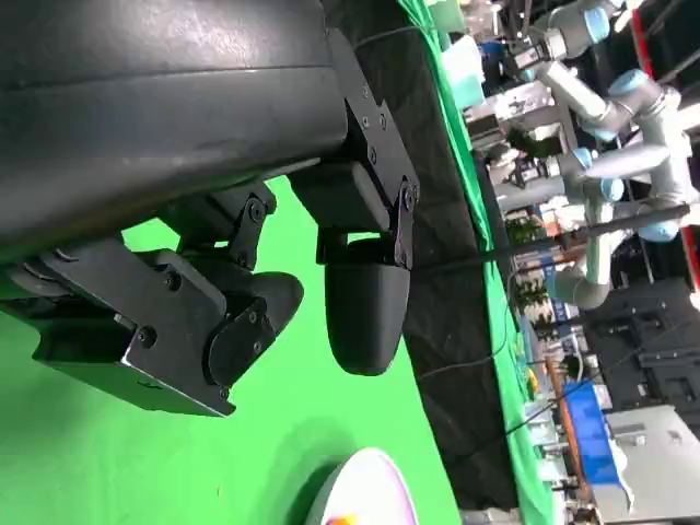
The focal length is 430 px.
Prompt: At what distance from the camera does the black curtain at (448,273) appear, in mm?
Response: Approximately 963 mm

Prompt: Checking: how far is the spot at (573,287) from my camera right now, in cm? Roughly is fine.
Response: Approximately 157 cm

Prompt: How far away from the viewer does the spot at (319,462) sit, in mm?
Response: Approximately 296 mm

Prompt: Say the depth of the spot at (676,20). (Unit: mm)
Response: Approximately 4144 mm

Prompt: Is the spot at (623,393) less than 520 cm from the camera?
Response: Yes

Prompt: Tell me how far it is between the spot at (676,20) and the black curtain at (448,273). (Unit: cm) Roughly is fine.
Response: Approximately 494 cm

